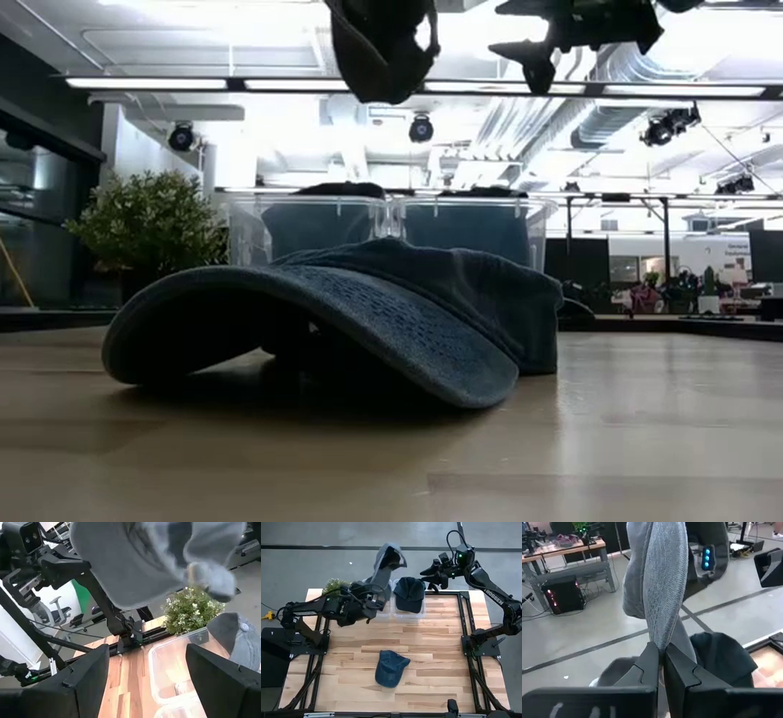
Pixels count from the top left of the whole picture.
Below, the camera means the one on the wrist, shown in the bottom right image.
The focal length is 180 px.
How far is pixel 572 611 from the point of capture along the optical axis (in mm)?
2745

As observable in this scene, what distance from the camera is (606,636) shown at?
2.16 m

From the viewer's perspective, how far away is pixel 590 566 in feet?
9.06

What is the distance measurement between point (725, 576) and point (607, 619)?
7.400ft

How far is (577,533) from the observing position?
2755 millimetres

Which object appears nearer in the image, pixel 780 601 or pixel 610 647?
pixel 610 647

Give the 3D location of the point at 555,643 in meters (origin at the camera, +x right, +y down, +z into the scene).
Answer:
(-1.210, 0.295, 2.140)

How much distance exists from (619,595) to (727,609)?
170.8 cm

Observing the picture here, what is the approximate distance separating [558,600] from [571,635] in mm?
721

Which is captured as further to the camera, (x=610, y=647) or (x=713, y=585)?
(x=713, y=585)

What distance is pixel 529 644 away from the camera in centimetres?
217.9

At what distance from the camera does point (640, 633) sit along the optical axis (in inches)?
84.02

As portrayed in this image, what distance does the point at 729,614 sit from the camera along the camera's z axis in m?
2.29

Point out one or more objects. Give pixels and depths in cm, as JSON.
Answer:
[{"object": "grey hat", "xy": [659, 581], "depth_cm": 10.8}]

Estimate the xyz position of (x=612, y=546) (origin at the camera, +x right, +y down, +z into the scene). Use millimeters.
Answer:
(-1051, -1919, 4586)

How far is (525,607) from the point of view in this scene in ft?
9.82

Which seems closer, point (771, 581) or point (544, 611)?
point (771, 581)

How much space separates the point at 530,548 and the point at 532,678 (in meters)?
1.98
